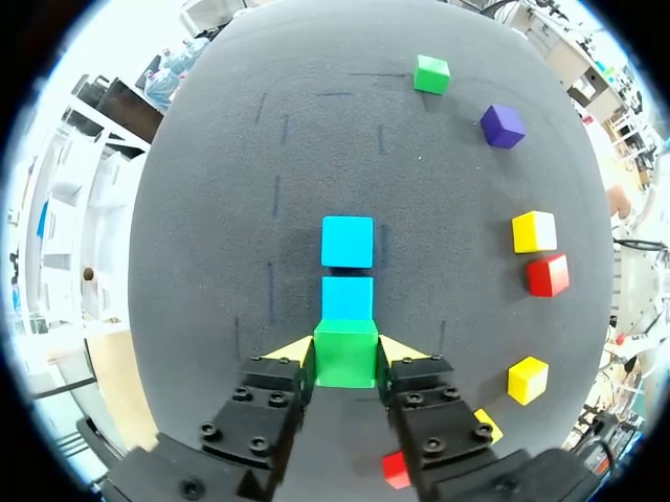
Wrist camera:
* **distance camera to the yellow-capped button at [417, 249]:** no yellow-capped button in this image
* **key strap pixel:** key strap not found
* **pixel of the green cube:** [345, 355]
